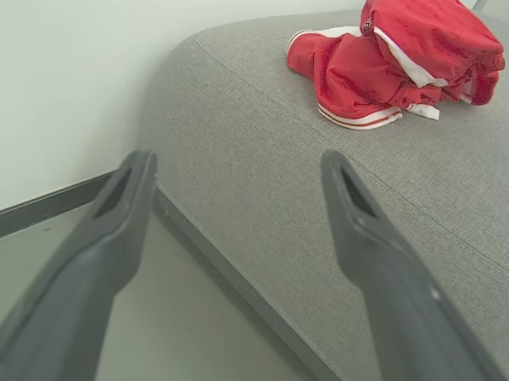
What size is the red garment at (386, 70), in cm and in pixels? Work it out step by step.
Actual size ≈ 17.8 cm
Edge pixels: (319, 108), (480, 20)
Size in pixels = sqrt((480 - 319)^2 + (108 - 20)^2) = 183 px
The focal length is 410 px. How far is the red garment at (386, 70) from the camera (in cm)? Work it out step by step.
Depth = focal length * actual size / size in pixels = 410 * 17.8 / 183 = 39.9 cm
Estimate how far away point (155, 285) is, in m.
0.604
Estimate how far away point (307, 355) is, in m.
0.491
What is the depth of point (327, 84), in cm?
42.6
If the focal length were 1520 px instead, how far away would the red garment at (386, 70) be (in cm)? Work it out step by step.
Depth = focal length * actual size / size in pixels = 1520 * 17.8 / 183 = 147.8 cm
